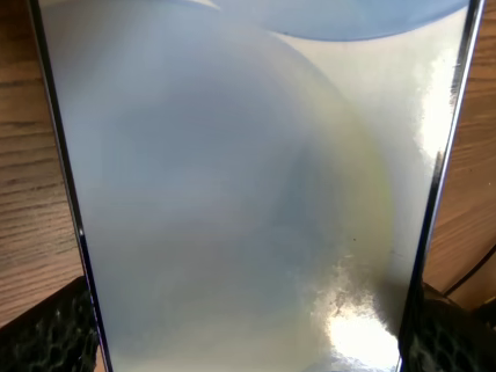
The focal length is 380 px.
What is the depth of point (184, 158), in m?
0.07
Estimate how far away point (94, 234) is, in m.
0.07
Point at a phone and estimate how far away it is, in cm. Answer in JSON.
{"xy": [255, 73], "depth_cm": 6.4}
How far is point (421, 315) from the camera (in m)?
0.08
